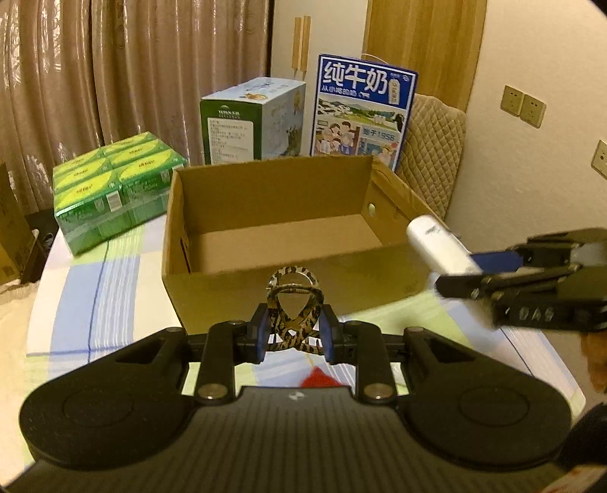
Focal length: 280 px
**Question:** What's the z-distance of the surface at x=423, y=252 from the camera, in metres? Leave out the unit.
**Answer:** 0.209

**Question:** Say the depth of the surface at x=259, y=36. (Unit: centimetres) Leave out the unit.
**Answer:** 112.2

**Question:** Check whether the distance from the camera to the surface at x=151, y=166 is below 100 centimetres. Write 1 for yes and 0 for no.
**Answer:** 1

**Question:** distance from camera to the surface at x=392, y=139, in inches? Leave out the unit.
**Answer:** 24.0

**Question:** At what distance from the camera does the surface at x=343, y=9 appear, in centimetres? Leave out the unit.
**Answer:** 59.4

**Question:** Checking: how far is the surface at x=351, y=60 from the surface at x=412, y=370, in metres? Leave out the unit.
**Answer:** 0.629

